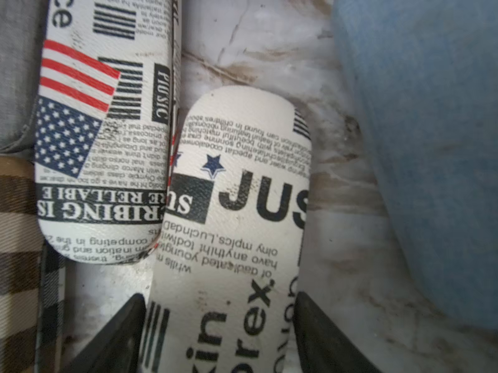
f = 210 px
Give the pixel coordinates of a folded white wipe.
I don't see any folded white wipe in this image.

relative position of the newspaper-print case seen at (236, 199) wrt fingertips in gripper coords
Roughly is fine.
The fingertips need to go 0.01 meters right, 0.05 meters up and 0.01 meters forward.

